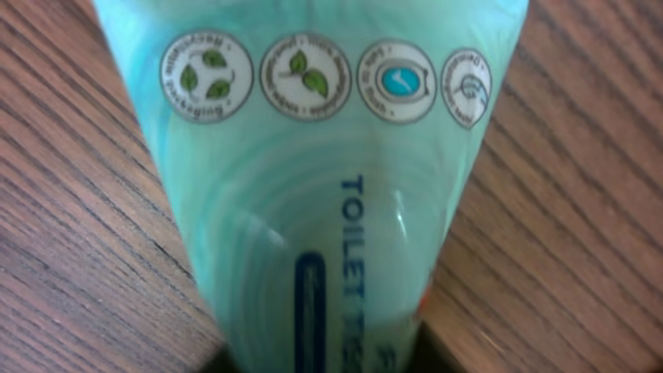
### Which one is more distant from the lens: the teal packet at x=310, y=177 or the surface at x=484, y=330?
surface at x=484, y=330

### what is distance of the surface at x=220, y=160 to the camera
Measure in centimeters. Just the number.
7.4

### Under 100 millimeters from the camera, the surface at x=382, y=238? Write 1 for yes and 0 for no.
1

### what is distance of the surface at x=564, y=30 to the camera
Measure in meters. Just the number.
0.081

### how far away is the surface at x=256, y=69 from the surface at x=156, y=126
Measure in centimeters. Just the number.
2.8

